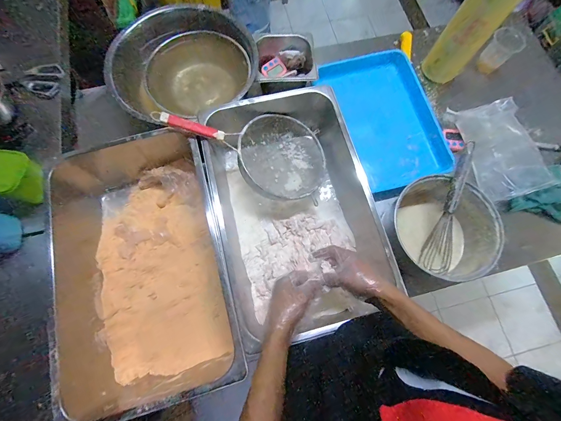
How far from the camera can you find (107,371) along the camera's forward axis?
1.758 ft

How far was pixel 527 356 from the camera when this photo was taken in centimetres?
133.3

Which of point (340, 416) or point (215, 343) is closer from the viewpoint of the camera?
point (340, 416)

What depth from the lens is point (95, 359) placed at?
0.520 meters

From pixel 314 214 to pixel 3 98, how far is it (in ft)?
2.833

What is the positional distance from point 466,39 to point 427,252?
23.24 inches

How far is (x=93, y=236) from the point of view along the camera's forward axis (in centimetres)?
62.3

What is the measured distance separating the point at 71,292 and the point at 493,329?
6.013ft

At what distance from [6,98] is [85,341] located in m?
0.667

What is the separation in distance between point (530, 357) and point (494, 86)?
1.369 m

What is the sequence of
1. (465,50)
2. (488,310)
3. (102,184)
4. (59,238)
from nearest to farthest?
1. (59,238)
2. (102,184)
3. (465,50)
4. (488,310)

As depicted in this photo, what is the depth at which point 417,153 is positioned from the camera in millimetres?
746

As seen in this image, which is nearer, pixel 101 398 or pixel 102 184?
pixel 101 398

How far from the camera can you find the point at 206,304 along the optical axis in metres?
0.617

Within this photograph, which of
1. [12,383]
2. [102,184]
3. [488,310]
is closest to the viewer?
[12,383]

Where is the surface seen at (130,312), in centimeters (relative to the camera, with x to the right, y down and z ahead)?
(-33.8, 23.0, 59.3)

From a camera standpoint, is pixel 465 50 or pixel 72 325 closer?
pixel 72 325

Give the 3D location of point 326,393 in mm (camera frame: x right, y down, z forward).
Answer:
(67, 266, 382)

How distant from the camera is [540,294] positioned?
142.9cm

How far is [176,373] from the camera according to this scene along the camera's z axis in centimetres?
55.3

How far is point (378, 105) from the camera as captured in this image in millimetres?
788

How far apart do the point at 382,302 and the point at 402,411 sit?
200 mm

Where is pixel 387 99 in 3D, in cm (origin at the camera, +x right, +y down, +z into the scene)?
(31.4, -32.7, 77.4)
